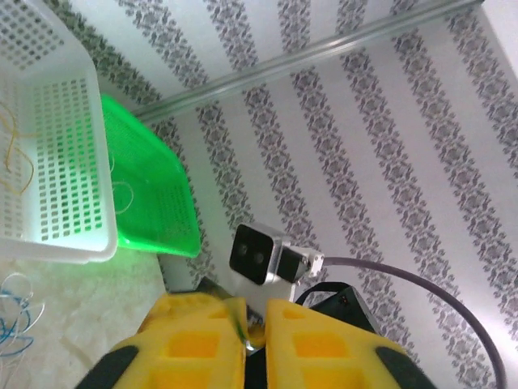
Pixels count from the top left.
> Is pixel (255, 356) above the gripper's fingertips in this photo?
no
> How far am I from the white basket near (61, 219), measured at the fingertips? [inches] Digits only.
16.4
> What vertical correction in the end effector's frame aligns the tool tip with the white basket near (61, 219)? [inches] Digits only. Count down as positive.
5.5
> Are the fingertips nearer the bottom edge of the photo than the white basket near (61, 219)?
yes
